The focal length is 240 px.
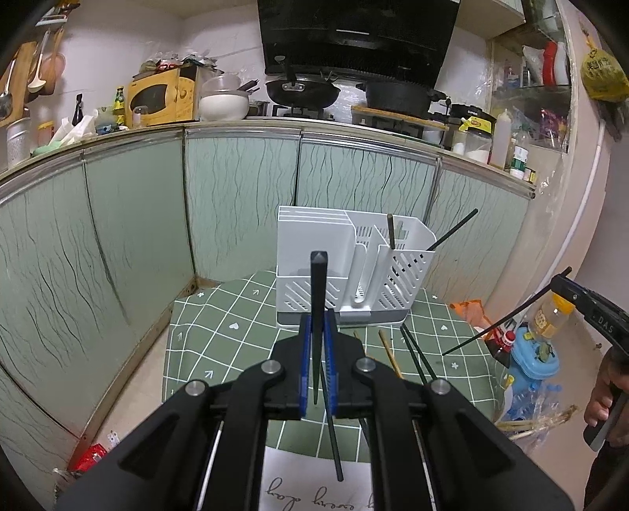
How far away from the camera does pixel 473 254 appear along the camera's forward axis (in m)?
0.772

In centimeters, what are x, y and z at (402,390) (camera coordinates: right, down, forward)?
(2.7, 4.0, 6.4)

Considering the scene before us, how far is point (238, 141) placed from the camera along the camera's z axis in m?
0.716

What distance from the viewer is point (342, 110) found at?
1.097m

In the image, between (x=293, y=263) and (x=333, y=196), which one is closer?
(x=293, y=263)

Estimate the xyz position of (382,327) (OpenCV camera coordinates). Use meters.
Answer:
(0.124, 0.120, 0.418)

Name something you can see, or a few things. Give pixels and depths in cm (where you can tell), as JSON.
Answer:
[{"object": "green checked tablecloth", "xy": [220, 337], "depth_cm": 35.0}, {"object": "white utensil holder", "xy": [354, 267], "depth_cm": 34.6}, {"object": "dark chopstick", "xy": [316, 298]}, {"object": "brown chopstick", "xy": [390, 232], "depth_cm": 29.4}]

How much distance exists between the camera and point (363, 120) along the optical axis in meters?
0.969

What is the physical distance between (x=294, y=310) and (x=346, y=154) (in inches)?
21.26

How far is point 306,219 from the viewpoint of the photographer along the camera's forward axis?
33.0 centimetres

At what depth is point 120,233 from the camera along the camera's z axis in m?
0.541

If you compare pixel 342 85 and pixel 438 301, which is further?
pixel 342 85

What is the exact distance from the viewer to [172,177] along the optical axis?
0.739m

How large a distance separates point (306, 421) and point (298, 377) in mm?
243

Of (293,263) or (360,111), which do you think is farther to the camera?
(360,111)

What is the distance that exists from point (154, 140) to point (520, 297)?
55.03 inches

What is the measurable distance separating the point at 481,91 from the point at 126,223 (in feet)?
5.740

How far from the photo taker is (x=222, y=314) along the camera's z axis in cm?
39.1
